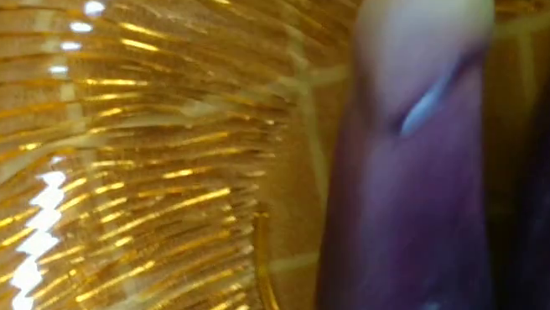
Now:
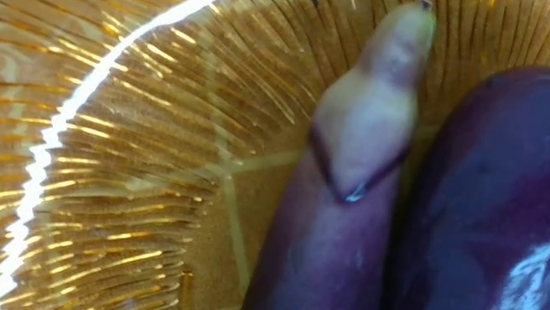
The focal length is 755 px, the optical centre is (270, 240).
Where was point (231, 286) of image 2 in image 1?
[314, 226]
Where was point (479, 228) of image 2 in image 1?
out of view
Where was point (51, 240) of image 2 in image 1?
[99, 183]
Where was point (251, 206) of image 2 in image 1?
[336, 126]
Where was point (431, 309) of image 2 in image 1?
out of view
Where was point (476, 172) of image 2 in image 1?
out of view
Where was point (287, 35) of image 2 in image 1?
out of view
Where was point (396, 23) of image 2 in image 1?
out of view
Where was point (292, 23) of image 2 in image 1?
out of view
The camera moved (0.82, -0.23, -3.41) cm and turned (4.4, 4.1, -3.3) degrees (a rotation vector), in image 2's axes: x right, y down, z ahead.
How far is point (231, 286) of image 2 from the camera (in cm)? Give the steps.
Match in image 1: (314, 226)
Lens distortion: small
Corrected for the turn = (314, 226) rotated by (-4.4, -4.1, 3.3) degrees = (259, 285)
Shift in x = 259 - 231 = 28 px
Pixels from centre = 259 - 270 = -11 px
Depth = (focal length * move right - pixels from centre * move ahead) / shift = (755 * 0.82 - (-11) * (-3.41)) / 28 = (619.1 - 37.51) / 28 = 581.59 / 28 = 20.8 cm
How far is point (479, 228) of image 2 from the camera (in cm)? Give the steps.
Match in image 1: out of view, so can't triangulate
Estimated depth: about 16.5 cm
